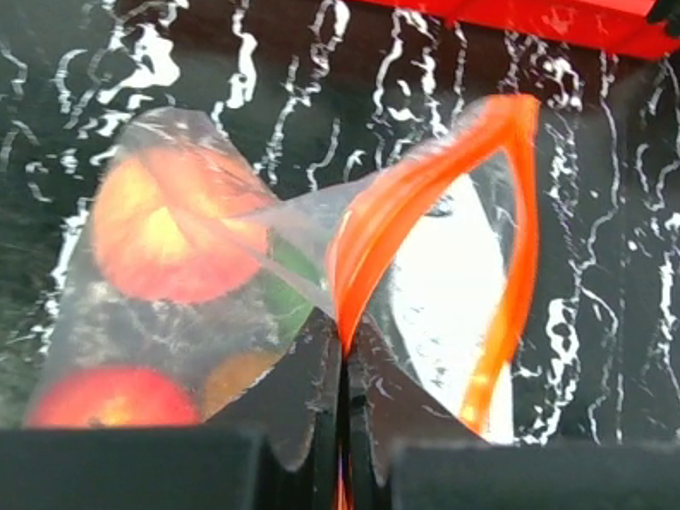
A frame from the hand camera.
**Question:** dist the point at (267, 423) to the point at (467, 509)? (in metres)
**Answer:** 0.055 metres

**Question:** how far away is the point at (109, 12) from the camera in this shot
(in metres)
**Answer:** 0.391 metres

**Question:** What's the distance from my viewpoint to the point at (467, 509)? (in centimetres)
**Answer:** 3.2 centimetres

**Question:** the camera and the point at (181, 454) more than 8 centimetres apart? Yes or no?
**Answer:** No

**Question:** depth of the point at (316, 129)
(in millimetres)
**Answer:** 423 millimetres

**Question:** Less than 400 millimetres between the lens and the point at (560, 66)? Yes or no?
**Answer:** No

